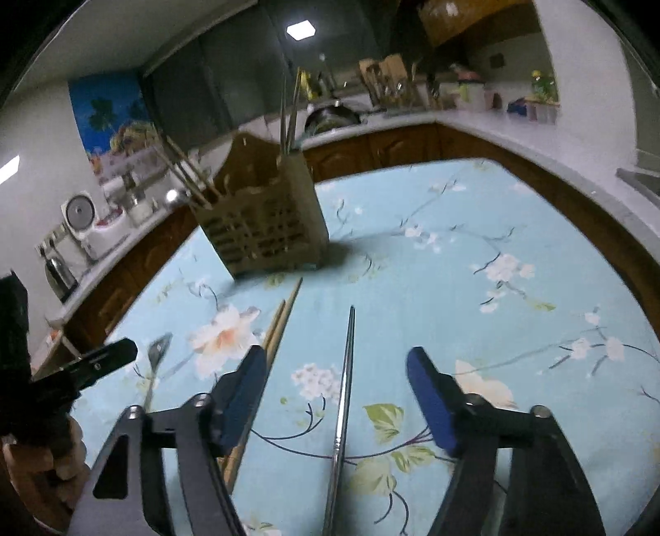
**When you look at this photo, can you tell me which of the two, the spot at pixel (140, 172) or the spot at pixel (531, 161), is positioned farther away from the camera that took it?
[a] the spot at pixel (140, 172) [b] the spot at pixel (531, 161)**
[a]

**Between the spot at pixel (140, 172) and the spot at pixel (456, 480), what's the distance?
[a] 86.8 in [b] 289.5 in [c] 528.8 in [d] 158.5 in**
[a]

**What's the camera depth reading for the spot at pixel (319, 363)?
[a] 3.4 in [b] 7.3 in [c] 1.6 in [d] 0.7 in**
[b]

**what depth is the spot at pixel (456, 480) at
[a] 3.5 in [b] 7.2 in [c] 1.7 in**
[c]

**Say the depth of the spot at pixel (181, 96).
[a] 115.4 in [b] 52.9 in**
[b]

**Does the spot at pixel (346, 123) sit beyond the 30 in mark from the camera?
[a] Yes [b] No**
[a]

